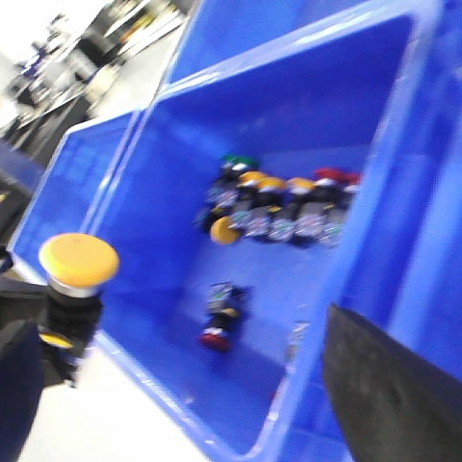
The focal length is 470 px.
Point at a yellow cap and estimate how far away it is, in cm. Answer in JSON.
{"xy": [80, 260], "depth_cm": 24.6}
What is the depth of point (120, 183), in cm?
64.6
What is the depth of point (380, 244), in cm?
23.0
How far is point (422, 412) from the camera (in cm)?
7.5
